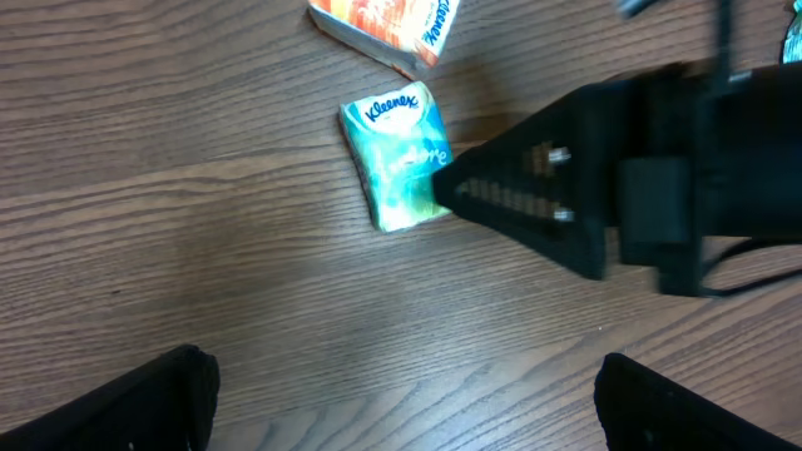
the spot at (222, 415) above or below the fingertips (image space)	below
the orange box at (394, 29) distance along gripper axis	169 millimeters
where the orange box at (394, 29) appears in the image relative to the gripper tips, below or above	above
